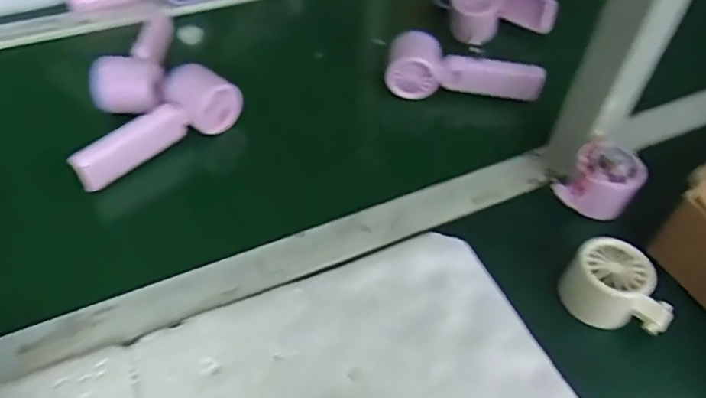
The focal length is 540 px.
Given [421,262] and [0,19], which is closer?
[421,262]

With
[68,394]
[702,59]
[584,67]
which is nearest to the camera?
[68,394]

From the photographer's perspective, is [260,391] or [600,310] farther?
[600,310]

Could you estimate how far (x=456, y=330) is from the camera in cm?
40.9

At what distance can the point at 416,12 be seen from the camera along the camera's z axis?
2.505 ft

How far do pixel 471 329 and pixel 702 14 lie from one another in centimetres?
45.0

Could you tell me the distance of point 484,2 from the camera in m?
0.616

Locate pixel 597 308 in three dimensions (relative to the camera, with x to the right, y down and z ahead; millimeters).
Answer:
(185, 83, 412)

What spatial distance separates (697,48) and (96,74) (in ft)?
2.227

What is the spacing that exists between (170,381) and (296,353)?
0.087m

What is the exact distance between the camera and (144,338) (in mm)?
392

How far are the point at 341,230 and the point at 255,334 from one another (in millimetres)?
122

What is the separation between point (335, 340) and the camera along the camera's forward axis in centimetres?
39.9

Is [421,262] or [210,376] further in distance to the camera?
[421,262]

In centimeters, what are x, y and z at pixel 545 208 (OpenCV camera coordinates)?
(17.3, 0.9, 49.0)

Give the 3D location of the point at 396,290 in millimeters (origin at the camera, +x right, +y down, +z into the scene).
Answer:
(35, 73, 433)

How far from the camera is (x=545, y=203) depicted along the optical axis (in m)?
0.488

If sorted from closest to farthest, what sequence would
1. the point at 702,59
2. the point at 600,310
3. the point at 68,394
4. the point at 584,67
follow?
the point at 68,394 < the point at 600,310 < the point at 584,67 < the point at 702,59

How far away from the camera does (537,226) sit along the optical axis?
1.626 feet

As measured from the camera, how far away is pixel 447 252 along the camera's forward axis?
0.451m

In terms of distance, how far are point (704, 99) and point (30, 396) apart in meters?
0.845

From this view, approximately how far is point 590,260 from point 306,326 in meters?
0.222

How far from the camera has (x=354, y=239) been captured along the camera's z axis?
47.4 centimetres
